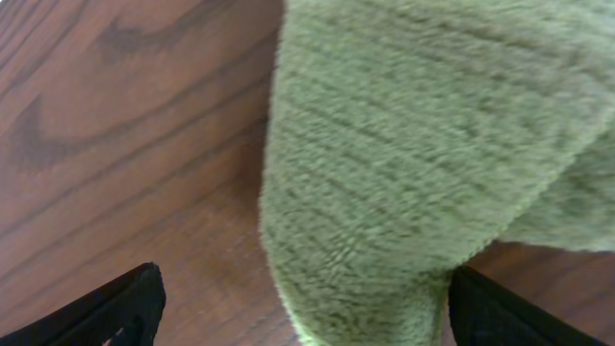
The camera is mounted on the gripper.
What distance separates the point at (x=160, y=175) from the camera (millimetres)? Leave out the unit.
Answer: 140
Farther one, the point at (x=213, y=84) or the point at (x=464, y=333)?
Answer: point at (x=213, y=84)
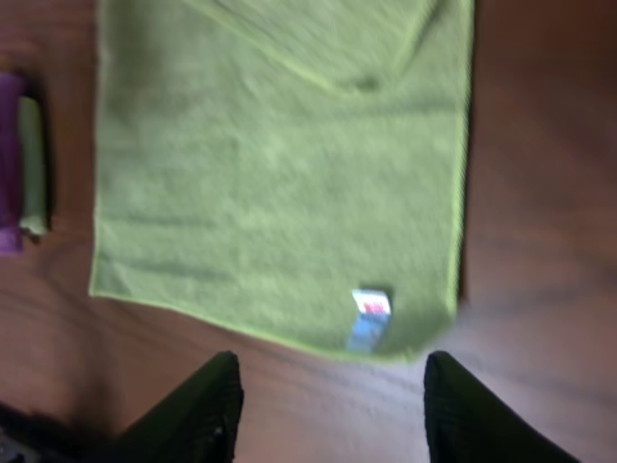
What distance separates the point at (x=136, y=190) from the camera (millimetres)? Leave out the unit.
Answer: 348
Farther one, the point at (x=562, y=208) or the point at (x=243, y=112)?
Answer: point at (x=243, y=112)
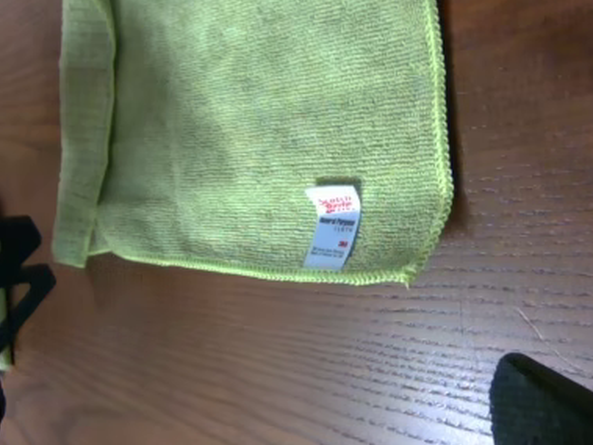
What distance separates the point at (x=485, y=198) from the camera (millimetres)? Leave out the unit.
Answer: 182
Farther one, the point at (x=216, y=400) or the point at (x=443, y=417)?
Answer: point at (x=216, y=400)
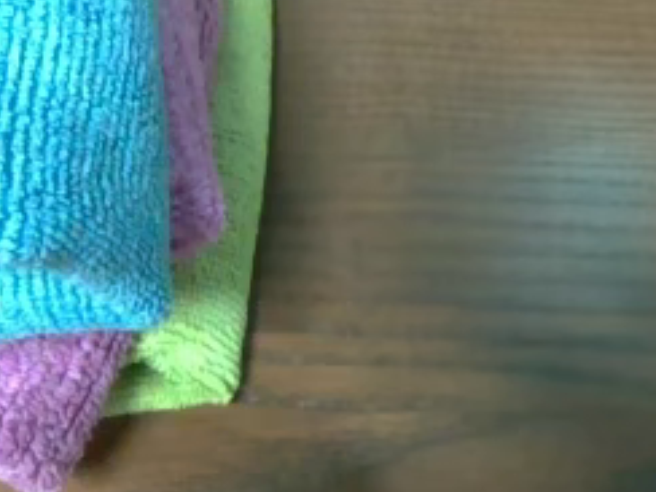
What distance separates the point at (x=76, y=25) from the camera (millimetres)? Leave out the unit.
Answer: 131
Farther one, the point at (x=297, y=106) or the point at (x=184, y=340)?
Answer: point at (x=297, y=106)
